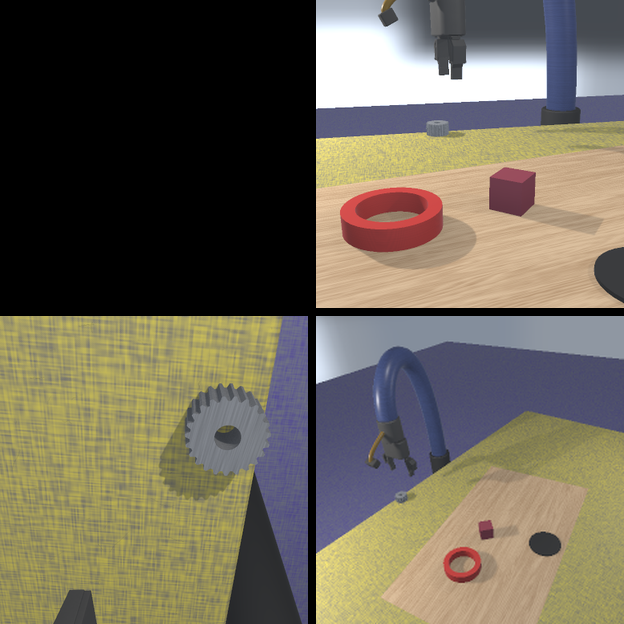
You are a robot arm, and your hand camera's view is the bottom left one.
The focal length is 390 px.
How much space is there between your fingertips and the gear located at column 233, row 442?
Answer:
9.9cm
